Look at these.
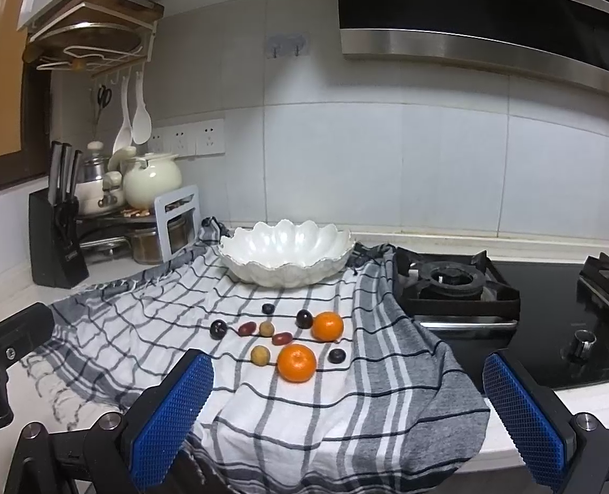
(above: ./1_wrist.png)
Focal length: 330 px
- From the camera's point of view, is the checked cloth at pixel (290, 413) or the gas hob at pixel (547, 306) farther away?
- The farther one is the gas hob.
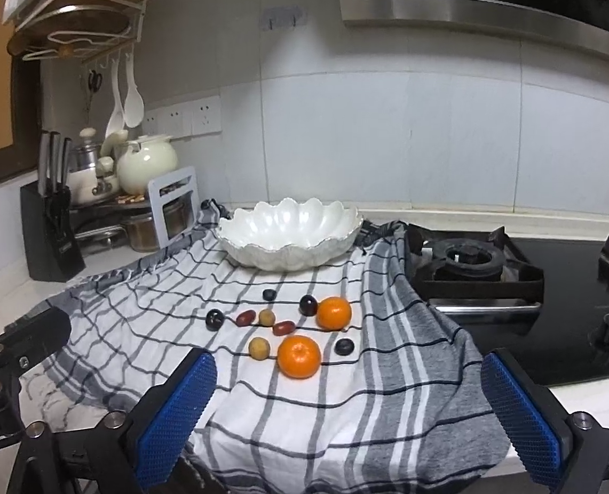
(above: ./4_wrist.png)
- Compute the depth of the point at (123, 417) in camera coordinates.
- 0.074 metres, roughly.
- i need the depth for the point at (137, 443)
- The depth is 0.065 metres.
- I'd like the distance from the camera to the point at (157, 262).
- Estimated at 0.638 metres.
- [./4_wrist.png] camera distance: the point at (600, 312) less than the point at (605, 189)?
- Yes.
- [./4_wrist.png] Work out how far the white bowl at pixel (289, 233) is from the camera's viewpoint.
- It's about 0.717 metres away.
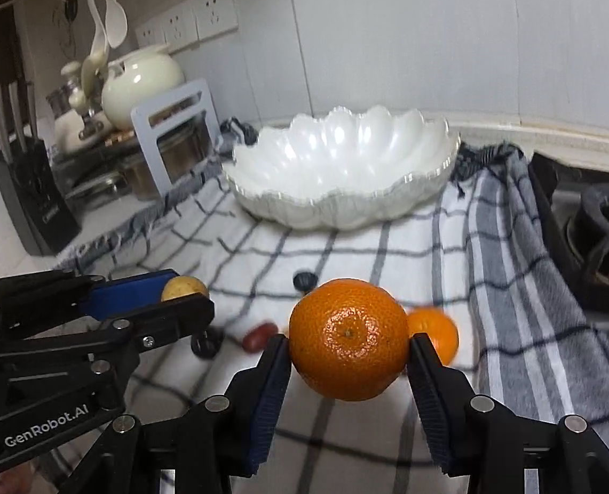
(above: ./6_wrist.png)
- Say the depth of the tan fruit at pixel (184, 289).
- Roughly 0.154 metres.
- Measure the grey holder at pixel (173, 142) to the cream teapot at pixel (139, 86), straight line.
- Just about 0.118 metres.
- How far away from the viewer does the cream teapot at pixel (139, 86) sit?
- The camera is 0.445 metres from the cream teapot at pixel (139, 86).
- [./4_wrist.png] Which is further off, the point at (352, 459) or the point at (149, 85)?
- Probably the point at (149, 85).
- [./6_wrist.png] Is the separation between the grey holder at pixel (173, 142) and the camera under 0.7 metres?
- Yes.
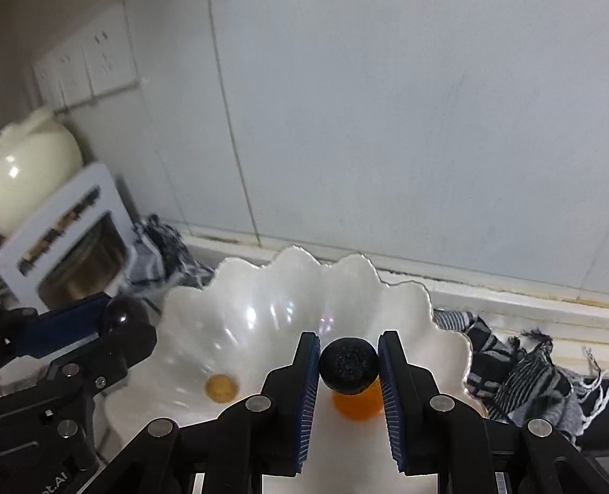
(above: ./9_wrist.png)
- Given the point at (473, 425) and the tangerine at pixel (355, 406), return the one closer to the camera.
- It's the point at (473, 425).
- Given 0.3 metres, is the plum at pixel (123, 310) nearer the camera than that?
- Yes.
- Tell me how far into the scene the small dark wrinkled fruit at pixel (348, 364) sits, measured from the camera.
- It's 0.108 metres away.
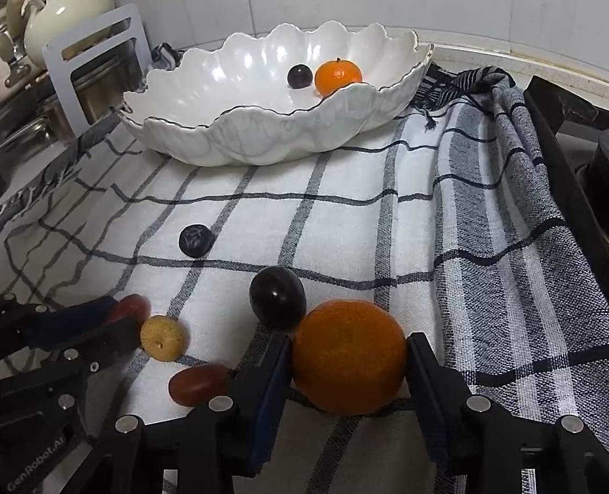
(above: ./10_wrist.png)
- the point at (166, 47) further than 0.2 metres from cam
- Yes.
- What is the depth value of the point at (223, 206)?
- 0.223 metres or so.
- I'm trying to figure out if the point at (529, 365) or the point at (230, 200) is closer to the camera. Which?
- It looks like the point at (529, 365) is nearer.
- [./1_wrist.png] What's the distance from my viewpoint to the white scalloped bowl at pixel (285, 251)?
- Depth: 0.768 metres.
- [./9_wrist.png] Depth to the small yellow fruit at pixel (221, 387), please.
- Approximately 0.261 metres.
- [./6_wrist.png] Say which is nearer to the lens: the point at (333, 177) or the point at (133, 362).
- The point at (133, 362) is in front.
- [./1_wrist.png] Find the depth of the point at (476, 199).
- About 0.711 metres.
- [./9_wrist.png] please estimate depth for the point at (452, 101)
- It's 0.189 metres away.
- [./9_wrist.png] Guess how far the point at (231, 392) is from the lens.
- 0.261 metres, roughly.
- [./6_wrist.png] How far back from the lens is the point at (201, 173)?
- Roughly 0.512 metres.
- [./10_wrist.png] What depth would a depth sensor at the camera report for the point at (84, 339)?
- The camera is 0.120 metres from the point at (84, 339).
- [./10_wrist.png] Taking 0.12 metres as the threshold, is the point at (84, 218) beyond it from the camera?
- Yes.
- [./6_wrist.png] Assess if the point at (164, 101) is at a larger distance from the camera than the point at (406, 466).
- Yes.
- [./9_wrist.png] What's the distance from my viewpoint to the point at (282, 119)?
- I'd estimate 0.251 metres.
